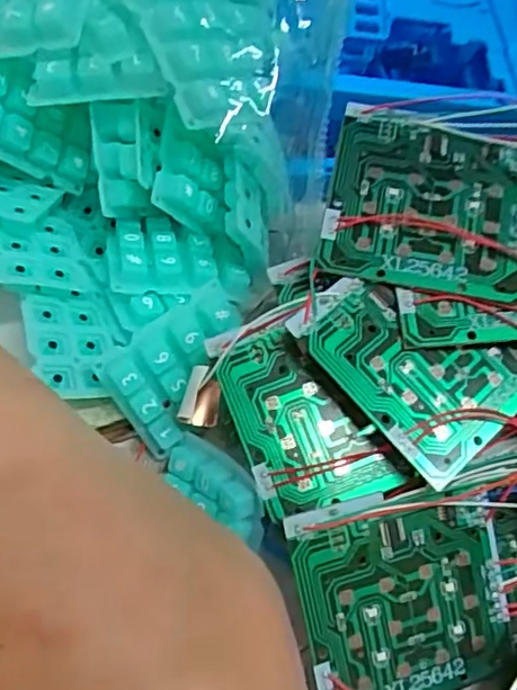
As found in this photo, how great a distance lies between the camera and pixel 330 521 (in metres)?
0.210

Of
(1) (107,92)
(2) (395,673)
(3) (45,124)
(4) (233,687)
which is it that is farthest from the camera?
(3) (45,124)

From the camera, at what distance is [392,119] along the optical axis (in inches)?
10.12

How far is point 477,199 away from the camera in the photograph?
24.2 cm

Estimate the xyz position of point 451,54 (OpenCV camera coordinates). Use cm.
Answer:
(9.7, -14.6, 33.8)

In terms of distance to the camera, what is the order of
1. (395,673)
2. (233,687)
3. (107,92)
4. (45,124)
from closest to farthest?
1. (233,687)
2. (395,673)
3. (107,92)
4. (45,124)

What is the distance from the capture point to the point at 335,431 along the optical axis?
0.764ft

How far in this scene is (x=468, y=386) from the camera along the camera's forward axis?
224mm

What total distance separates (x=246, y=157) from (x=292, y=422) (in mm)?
107

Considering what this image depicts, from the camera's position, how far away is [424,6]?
0.346m

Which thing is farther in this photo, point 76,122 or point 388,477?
point 76,122

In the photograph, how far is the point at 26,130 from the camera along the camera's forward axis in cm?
26.4

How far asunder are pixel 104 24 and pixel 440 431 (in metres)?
0.185

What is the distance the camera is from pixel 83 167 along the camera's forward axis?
280 millimetres

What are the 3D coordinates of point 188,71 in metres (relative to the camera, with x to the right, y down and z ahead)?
(-0.025, -0.097, 0.238)

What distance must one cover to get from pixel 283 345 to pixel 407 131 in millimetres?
95

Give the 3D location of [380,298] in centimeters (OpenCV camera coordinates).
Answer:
(4.3, -1.6, 23.1)

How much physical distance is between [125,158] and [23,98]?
4.4cm

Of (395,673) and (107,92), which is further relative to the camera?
(107,92)

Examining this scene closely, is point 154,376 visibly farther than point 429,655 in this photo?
Yes

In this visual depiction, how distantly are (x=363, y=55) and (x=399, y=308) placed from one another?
0.587 feet

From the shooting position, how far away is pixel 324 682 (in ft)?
0.686

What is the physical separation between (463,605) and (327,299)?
0.115 meters
